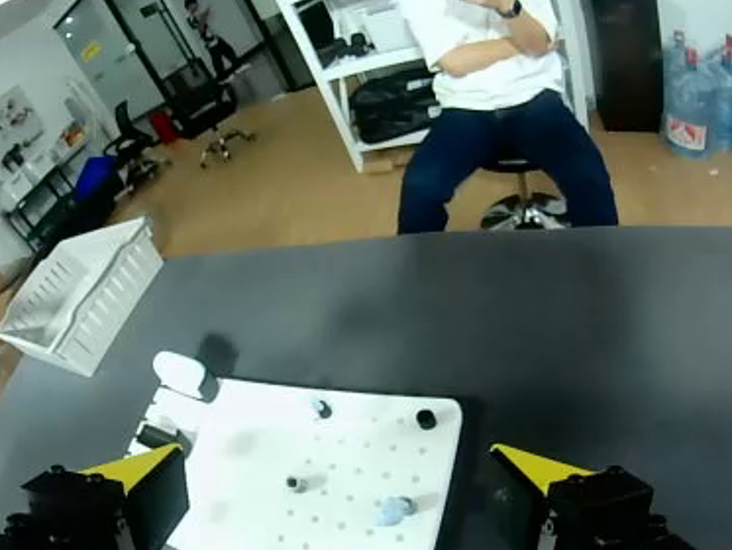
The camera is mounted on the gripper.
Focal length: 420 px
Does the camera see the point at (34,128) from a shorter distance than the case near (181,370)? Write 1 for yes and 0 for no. 0
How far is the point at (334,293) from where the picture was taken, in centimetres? 40.4 centimetres
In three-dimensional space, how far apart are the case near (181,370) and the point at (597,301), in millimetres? 351 millimetres
